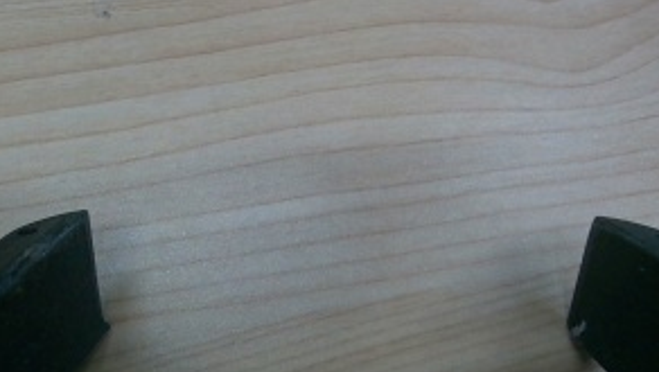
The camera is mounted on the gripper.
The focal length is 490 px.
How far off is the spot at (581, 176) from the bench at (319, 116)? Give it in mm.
Approximately 61mm.

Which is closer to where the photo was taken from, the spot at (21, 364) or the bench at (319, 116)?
The spot at (21, 364) is nearer the lens.

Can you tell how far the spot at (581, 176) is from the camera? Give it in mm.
It's about 115mm away.

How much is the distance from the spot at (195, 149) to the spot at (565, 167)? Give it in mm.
I get 84mm.

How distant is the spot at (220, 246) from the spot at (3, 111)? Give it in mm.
That's roughly 64mm.

